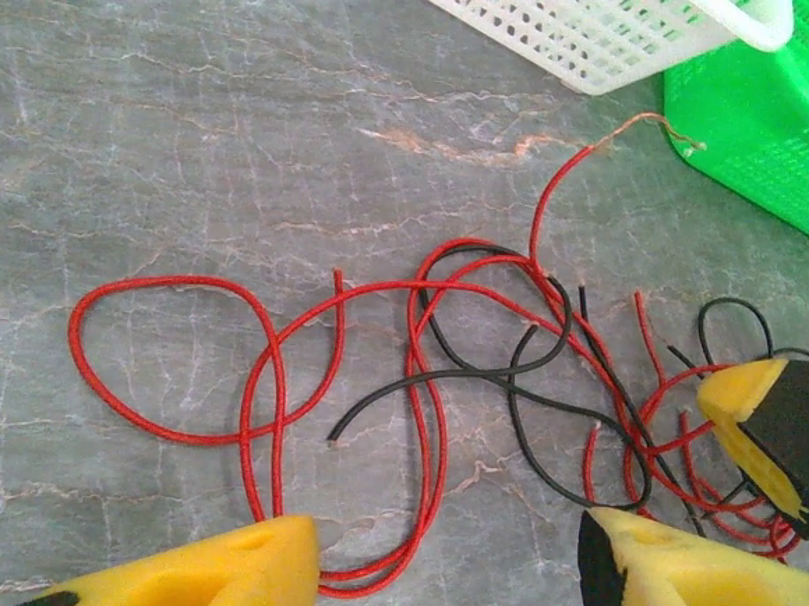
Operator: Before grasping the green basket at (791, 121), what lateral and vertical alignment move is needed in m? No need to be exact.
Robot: 0.19 right / 0.05 up
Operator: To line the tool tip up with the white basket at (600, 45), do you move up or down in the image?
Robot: up
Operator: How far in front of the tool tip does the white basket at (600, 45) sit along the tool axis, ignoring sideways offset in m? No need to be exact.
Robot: 0.26
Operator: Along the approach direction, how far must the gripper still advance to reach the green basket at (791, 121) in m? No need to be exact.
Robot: 0.26
